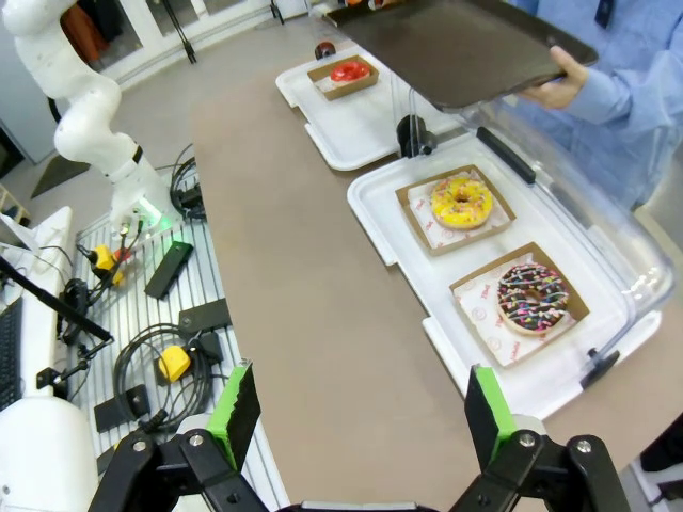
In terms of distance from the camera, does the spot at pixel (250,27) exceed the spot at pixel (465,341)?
yep

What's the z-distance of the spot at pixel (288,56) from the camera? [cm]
276.7 cm

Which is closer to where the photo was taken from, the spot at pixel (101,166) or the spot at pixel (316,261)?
the spot at pixel (316,261)

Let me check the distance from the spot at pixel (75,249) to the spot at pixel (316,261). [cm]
87.1 cm

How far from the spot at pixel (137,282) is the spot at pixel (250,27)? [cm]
366.5 cm

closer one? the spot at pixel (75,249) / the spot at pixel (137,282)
the spot at pixel (137,282)

